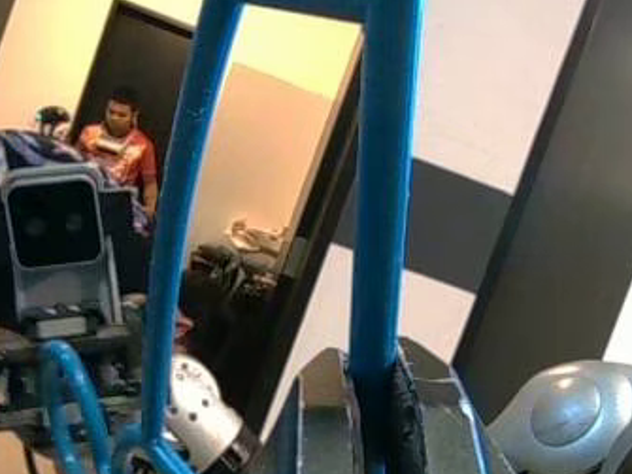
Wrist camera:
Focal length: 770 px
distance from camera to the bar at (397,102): 0.084 m.
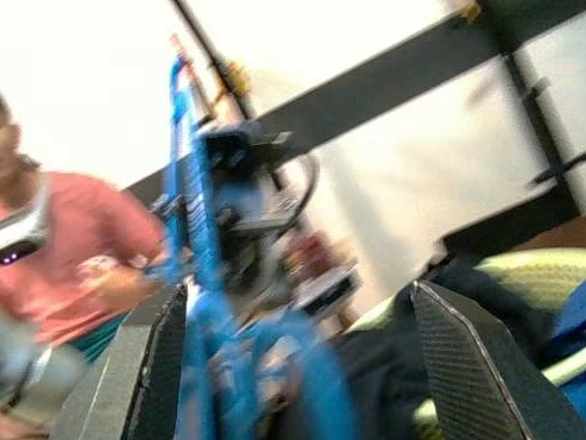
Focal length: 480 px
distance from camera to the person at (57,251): 1.003 m.
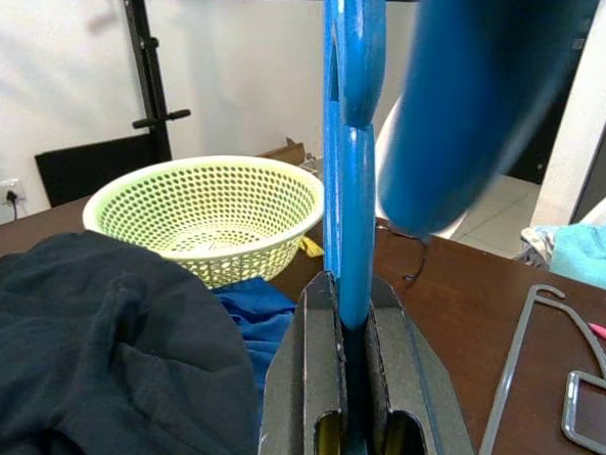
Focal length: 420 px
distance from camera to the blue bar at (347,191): 0.073 m.
